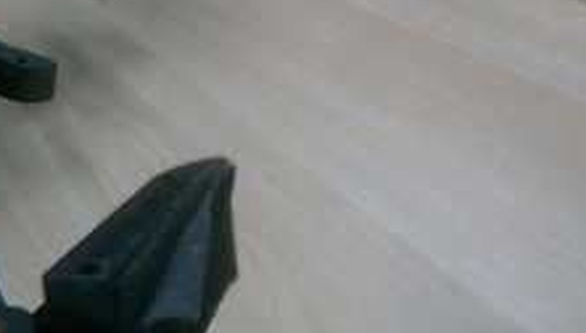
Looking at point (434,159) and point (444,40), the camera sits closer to point (434,159).
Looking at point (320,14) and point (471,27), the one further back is point (320,14).
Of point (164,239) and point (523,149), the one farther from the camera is point (523,149).
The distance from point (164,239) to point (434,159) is 14.0 centimetres.
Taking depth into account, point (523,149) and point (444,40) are 7.0 centimetres apart.
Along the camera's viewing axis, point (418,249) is 18.0 centimetres out.
